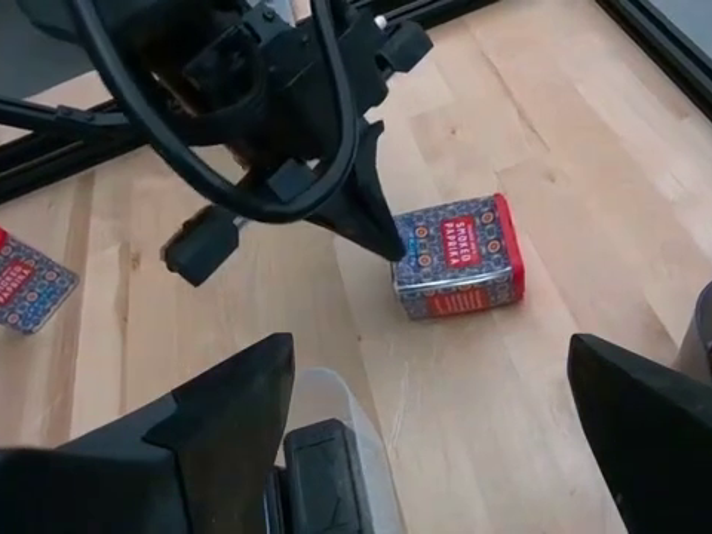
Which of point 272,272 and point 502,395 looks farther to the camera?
point 272,272

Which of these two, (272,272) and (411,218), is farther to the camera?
(272,272)

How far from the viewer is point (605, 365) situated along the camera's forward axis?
0.086m

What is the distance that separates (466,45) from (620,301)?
29.6 centimetres

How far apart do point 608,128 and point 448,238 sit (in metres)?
0.172

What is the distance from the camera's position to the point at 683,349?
0.796 feet

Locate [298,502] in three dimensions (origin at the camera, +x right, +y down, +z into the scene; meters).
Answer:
(-0.025, 0.105, 0.215)

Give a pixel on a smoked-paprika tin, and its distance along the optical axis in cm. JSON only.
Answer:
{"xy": [459, 255], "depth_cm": 30.4}

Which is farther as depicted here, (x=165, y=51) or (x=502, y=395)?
(x=502, y=395)

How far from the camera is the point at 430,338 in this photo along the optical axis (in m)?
0.325

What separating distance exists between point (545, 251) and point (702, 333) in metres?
0.129

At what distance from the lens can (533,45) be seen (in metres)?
0.433

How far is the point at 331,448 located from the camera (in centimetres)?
22.3

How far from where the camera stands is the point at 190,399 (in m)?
0.073

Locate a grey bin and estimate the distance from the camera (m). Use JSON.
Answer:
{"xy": [700, 330], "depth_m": 0.210}

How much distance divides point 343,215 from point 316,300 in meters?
0.124

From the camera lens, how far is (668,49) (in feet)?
1.186

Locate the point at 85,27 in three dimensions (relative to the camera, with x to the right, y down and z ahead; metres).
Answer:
(-0.080, -0.071, 0.148)

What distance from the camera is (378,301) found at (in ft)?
1.152
